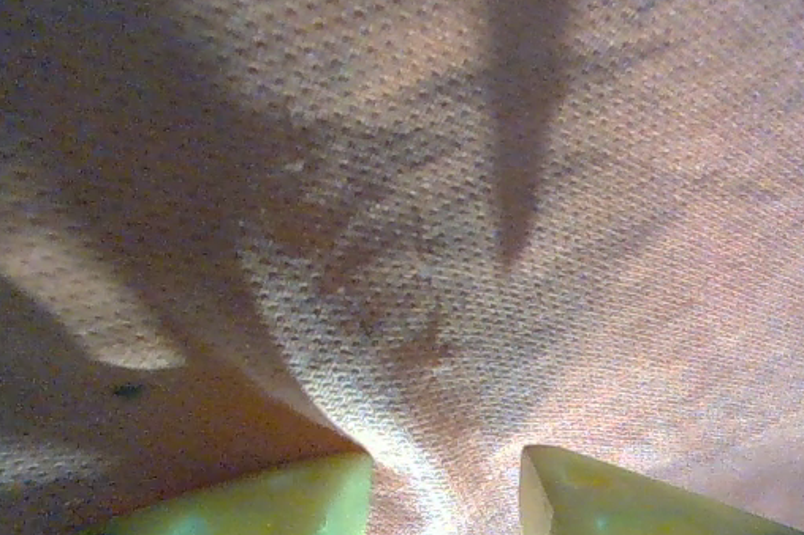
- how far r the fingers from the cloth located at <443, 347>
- 2.5 cm.
